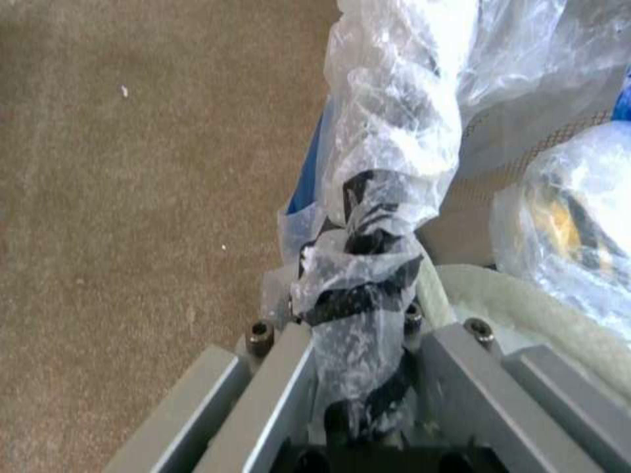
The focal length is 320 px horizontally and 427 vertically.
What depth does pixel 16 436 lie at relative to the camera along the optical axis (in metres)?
0.272

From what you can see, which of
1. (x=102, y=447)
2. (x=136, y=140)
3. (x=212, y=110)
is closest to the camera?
(x=102, y=447)

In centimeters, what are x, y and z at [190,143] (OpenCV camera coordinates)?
(-17.1, -9.9, 44.5)

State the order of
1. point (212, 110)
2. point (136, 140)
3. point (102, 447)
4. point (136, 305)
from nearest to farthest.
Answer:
point (102, 447), point (136, 305), point (136, 140), point (212, 110)

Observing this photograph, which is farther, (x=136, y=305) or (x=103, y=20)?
(x=103, y=20)

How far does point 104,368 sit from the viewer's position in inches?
12.17

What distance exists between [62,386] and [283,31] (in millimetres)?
536

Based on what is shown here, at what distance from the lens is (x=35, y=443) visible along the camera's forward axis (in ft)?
0.896

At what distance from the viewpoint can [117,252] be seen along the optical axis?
357mm

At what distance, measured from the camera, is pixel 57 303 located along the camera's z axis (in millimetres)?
320

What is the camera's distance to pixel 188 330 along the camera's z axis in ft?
1.133

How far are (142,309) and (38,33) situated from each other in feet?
1.187

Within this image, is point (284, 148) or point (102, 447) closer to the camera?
point (102, 447)

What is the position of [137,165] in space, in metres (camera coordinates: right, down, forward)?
(-0.226, -0.069, 0.408)

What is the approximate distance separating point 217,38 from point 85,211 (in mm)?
313

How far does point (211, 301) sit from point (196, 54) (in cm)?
32.8

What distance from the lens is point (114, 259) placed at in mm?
353

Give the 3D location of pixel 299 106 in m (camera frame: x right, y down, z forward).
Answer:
(-0.024, -0.164, 0.533)

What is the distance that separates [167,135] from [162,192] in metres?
0.074

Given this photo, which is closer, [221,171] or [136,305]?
[136,305]

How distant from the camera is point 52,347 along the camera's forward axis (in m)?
0.304

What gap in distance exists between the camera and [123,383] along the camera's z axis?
309mm
